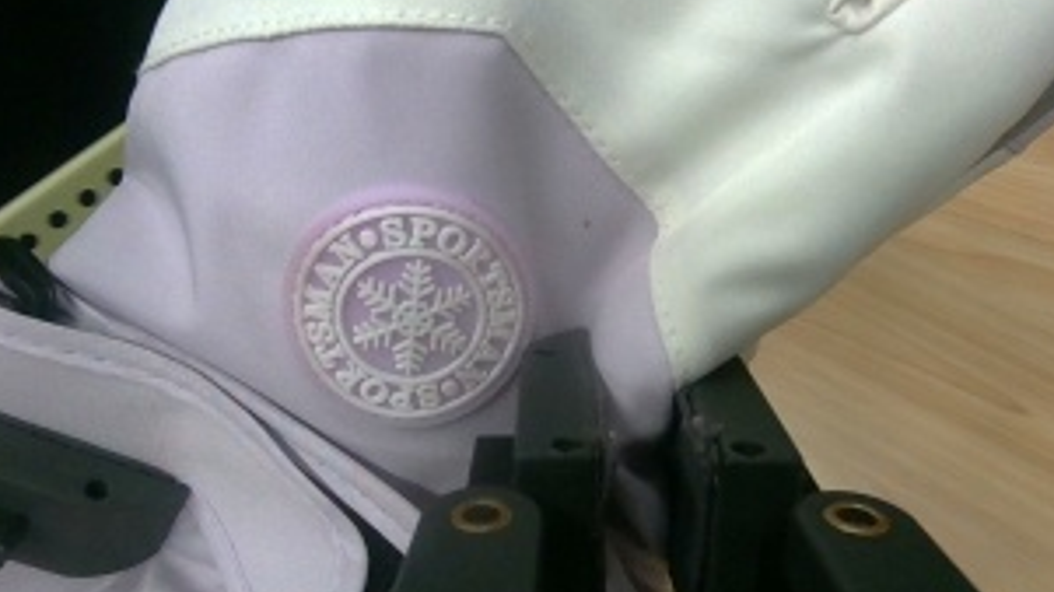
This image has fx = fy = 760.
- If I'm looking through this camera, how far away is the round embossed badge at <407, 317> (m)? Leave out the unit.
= 0.09
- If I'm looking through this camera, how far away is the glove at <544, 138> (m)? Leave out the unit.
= 0.08
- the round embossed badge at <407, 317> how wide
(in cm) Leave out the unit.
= 3
